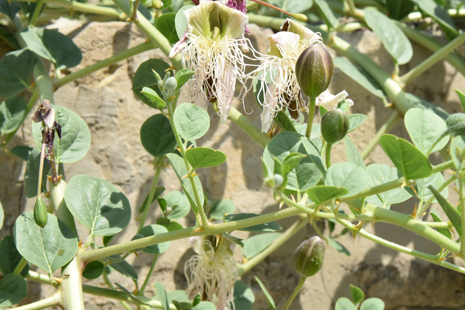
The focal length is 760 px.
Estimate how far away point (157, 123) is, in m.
0.389
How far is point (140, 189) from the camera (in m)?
0.471
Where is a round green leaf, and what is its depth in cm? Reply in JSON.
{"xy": [97, 205], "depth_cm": 35.8}
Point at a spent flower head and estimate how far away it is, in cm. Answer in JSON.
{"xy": [213, 54], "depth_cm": 33.3}
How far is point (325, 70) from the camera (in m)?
0.302
